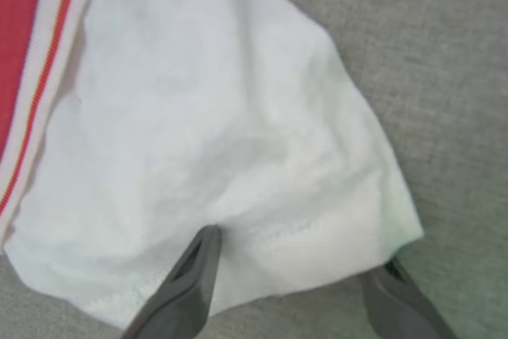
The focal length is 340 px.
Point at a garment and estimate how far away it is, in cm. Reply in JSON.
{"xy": [192, 122], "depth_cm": 9.0}
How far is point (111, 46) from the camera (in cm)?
10.0
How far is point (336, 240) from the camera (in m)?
0.090
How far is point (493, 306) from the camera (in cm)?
9.0
